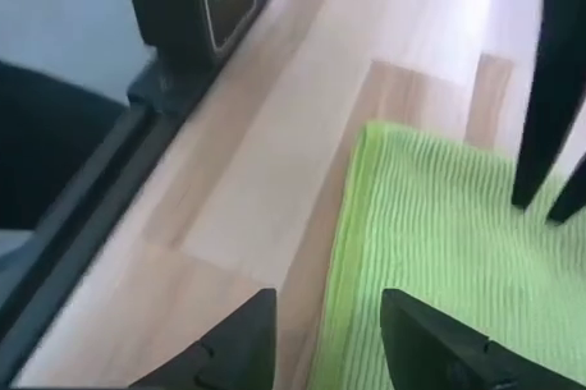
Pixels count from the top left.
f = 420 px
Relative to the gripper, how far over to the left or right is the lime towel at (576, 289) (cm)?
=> right 7.8 cm
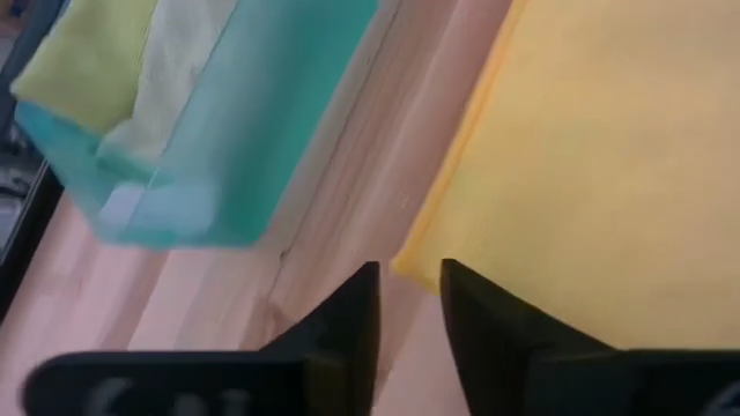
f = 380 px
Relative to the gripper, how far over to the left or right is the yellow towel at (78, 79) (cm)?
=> left 20.1 cm
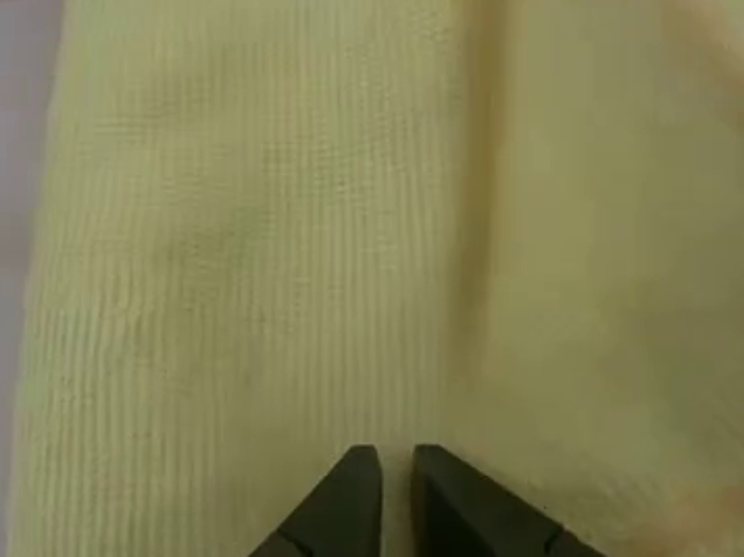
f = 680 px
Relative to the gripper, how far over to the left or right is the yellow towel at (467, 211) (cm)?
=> right 1.6 cm
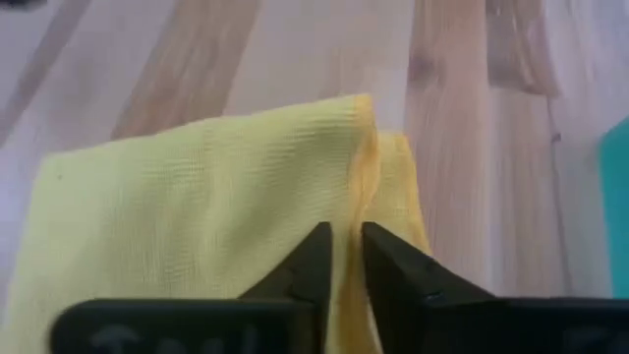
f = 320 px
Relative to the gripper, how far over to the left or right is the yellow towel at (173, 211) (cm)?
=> left 6.2 cm
